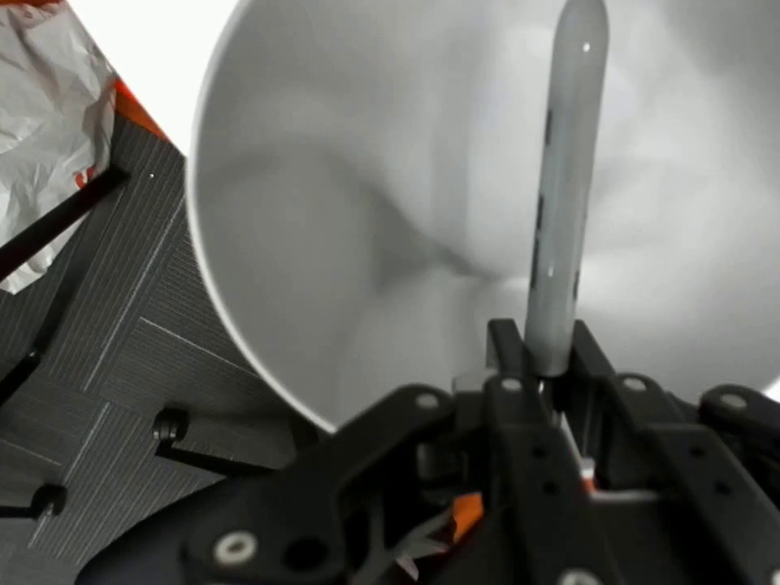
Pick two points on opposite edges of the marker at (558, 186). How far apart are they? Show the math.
Actual size ≈ 1.1 cm
Edge pixels: (539, 184), (589, 190)
Apparent size = √((589 − 539)² + (190 − 184)²) = 50 px
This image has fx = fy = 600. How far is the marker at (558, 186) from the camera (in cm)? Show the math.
Depth = focal length × actual size / apparent size = 600 × 1.1 / 50 = 13.2 cm
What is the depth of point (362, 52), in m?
0.170
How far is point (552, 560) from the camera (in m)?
0.072
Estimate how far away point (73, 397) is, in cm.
122.2
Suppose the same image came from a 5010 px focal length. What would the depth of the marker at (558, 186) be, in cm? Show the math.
Depth = focal length × actual size / apparent size = 5010 × 1.1 / 50 = 110.2 cm
